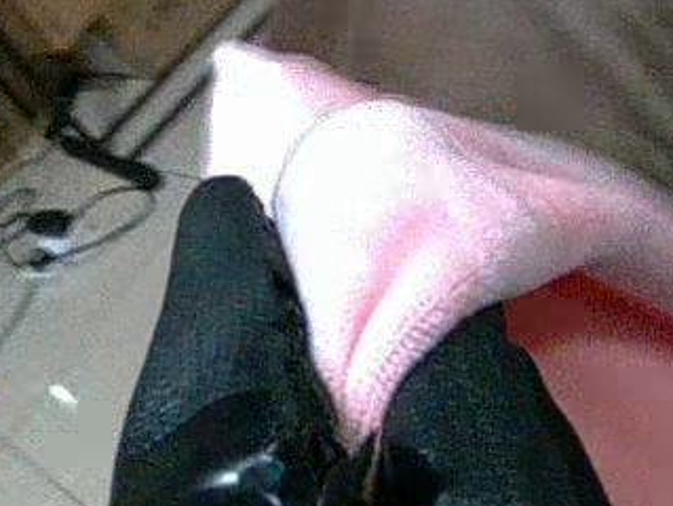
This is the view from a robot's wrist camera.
Input: Does point x=47, y=243 or point x=353, y=197 sit farther from the camera?
(A) point x=47, y=243
(B) point x=353, y=197
Output: A
Input: For point x=636, y=76 and point x=448, y=384, how much farther from the camera is the first?
(A) 451 mm
(B) 285 mm
Output: A
Input: Say the depth of point x=378, y=270.
(A) 32 mm
(B) 68 mm
(C) 47 mm
(D) 99 mm
Output: B
Input: is point x=473, y=230 closer than 90 mm to the camera
(A) No
(B) Yes
Output: B
